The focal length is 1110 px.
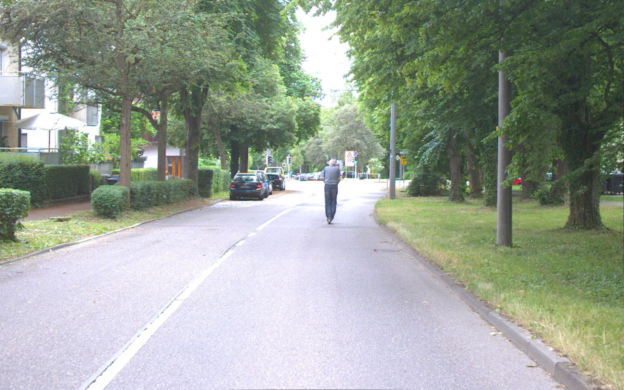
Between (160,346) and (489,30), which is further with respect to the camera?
(489,30)

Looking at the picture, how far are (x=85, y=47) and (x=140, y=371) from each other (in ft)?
87.4

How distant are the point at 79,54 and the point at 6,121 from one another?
455 inches

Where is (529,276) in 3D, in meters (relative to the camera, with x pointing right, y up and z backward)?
(2.84, -1.10, -14.42)

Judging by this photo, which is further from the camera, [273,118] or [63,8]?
[273,118]

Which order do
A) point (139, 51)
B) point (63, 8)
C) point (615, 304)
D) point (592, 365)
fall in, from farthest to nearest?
point (139, 51) → point (63, 8) → point (615, 304) → point (592, 365)

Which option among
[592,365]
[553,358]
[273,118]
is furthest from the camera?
[273,118]

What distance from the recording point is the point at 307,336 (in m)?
10.3

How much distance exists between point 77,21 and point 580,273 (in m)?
20.6

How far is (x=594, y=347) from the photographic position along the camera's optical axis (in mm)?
8722

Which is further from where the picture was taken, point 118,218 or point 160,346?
point 118,218

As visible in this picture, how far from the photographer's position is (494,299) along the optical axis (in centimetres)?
1210

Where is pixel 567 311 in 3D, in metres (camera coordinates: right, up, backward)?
(2.47, -1.15, -10.69)

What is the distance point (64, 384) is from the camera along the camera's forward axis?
789cm

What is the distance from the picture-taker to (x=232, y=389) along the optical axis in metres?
7.82

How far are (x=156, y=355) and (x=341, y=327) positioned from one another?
91.3 inches

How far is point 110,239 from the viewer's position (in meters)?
23.6

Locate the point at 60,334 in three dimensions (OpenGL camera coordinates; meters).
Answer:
(-2.27, -1.30, -10.13)

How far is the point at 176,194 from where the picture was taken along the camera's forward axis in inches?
1603

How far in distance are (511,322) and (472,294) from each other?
7.97ft

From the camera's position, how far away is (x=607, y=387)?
7.40m

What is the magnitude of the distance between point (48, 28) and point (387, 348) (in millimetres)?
27767

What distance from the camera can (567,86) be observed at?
2184cm
